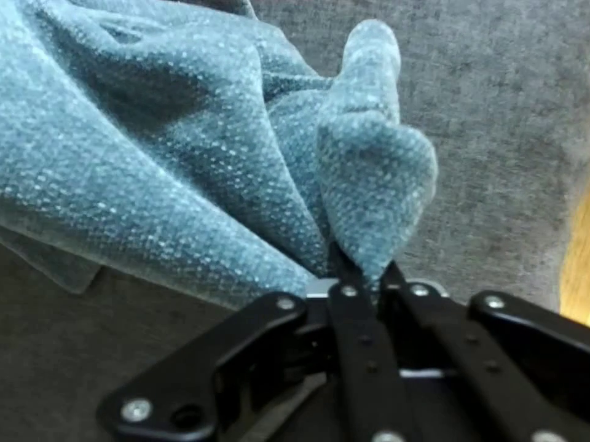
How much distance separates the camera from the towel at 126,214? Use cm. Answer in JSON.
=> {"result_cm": 13.8}
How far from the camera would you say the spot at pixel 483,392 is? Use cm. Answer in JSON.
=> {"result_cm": 8.2}
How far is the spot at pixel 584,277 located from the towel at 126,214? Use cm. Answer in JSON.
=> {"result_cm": 96.8}
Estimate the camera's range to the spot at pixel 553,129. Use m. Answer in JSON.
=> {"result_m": 0.323}
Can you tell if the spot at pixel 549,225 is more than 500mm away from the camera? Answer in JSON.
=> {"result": false}
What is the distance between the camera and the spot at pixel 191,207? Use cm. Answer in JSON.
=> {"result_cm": 14.4}
